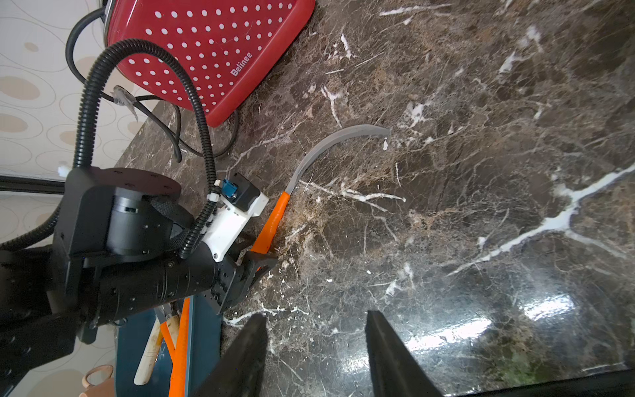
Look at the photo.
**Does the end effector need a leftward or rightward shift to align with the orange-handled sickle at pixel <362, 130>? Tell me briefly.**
Horizontally, the orange-handled sickle at pixel <362, 130> is offset from the gripper to the right.

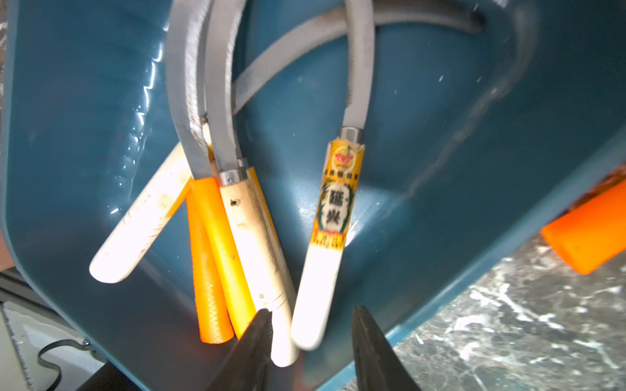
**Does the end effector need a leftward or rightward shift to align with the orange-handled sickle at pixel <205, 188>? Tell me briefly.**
Horizontally, the orange-handled sickle at pixel <205, 188> is offset from the gripper to the left.

